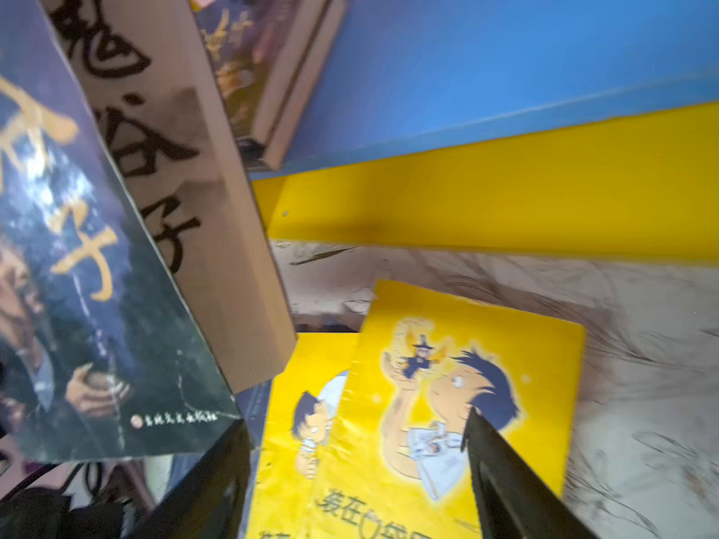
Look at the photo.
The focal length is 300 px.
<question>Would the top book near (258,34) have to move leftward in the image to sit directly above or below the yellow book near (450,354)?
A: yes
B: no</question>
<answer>B</answer>
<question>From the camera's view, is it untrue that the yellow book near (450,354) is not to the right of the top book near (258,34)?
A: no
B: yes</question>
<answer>B</answer>
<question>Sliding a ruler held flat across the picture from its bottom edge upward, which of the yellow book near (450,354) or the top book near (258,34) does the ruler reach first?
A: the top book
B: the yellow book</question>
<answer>B</answer>
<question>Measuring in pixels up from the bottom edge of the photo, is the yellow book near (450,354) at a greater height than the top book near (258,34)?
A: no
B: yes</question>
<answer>A</answer>
